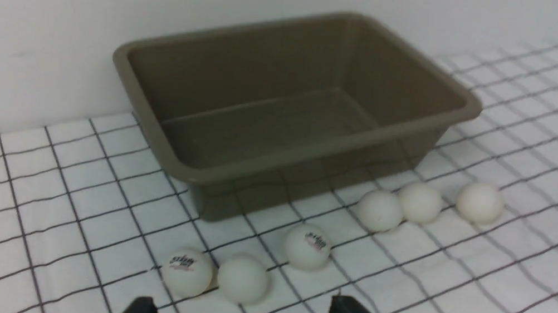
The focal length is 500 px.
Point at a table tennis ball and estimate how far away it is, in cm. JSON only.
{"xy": [243, 276], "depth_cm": 37.6}
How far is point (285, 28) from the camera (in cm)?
55.1
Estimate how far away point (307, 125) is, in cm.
56.9
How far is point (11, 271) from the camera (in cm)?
41.3
